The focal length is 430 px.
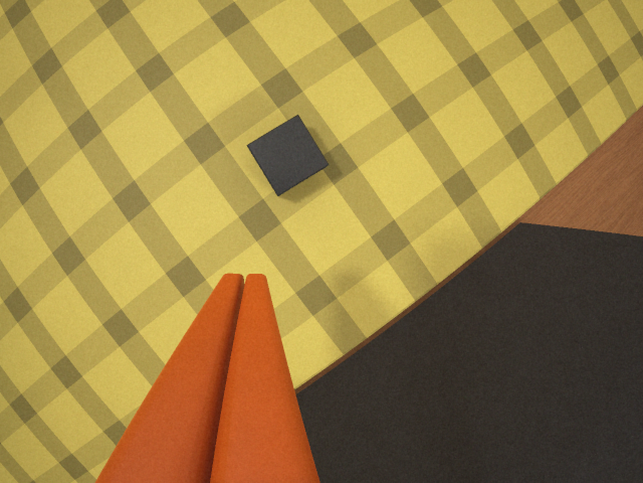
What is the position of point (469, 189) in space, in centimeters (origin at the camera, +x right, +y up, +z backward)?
(9.2, 3.2, -25.5)

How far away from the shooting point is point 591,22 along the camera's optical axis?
25.4 cm

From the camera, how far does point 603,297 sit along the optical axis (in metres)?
0.542

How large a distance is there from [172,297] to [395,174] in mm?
150

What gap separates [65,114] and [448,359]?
0.668m

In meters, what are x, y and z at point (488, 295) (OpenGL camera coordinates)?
(0.329, -0.106, -0.799)

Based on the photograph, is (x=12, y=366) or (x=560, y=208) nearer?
(x=12, y=366)

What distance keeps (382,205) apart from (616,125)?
198 millimetres

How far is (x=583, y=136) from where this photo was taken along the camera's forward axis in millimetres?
260

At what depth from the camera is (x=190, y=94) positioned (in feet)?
0.763

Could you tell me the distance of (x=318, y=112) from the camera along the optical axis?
0.792ft

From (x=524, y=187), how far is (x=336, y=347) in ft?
0.523

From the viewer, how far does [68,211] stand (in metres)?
0.231

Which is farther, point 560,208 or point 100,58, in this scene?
point 560,208

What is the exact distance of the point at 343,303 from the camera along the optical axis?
0.831 feet

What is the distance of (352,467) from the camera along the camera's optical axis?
0.599 meters
